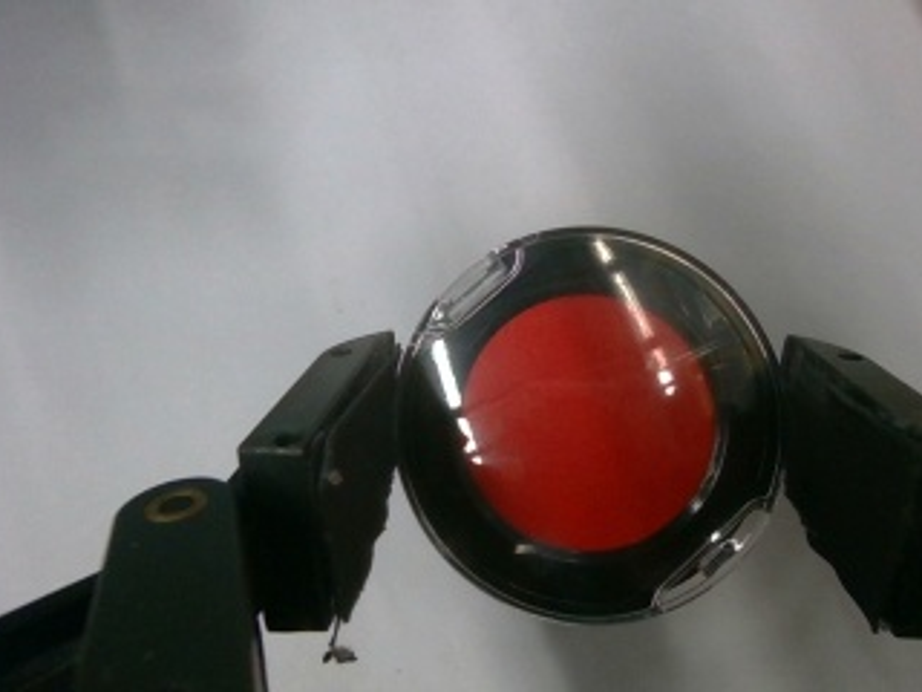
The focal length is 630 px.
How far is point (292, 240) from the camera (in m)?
0.157
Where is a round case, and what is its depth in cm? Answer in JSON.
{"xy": [592, 425], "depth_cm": 8.4}
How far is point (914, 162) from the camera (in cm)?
15.8
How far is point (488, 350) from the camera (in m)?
0.085
